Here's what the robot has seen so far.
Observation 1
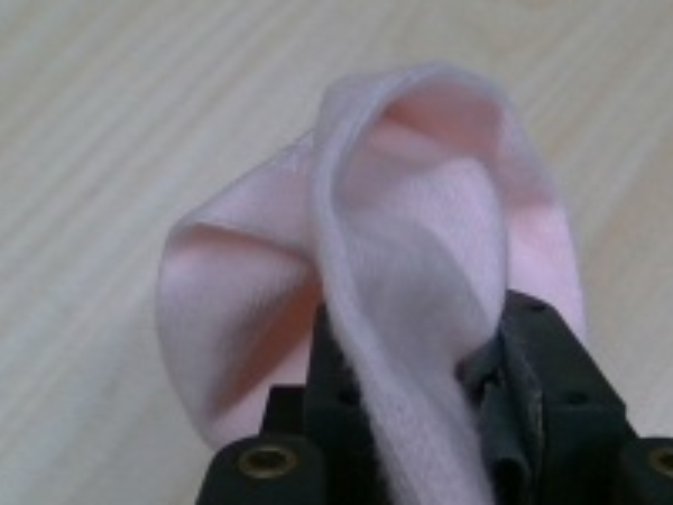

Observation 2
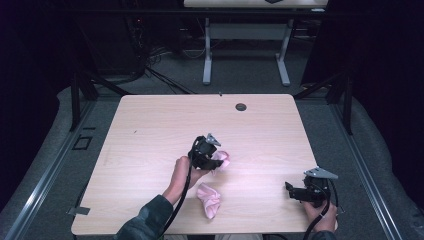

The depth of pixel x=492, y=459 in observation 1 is 8 cm.
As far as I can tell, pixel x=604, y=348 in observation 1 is 18 cm from the camera.
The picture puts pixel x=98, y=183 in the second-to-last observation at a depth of 20 cm.
